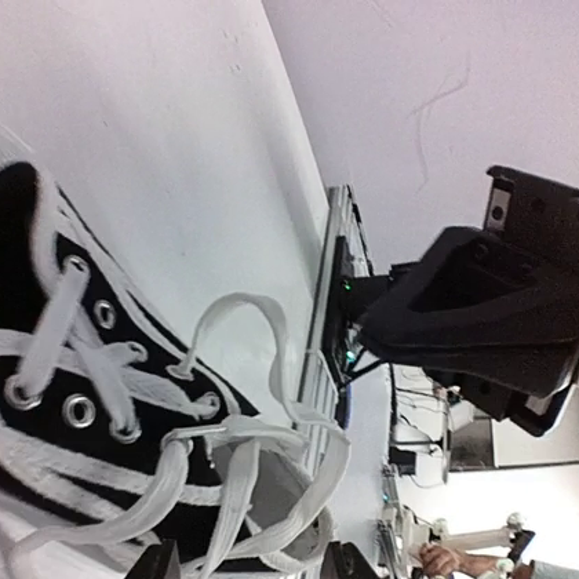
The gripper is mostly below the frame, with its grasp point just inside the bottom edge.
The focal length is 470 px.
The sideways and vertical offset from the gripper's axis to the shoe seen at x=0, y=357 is 5.9 centimeters left and 3.8 centimeters up.
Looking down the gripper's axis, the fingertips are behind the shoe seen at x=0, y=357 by 2.1 centimeters.
